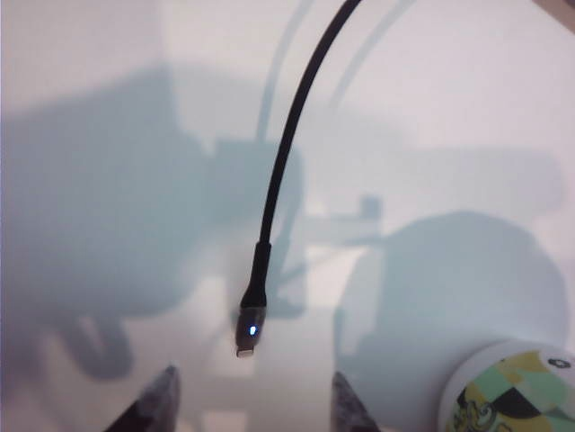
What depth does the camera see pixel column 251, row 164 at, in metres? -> 0.151 m
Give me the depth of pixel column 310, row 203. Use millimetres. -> 155 mm
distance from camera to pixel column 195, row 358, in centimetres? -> 16.4 cm
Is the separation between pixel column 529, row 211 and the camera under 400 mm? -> yes
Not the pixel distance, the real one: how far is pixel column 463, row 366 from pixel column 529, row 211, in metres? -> 0.067 m
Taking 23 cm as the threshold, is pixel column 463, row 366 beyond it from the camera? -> no
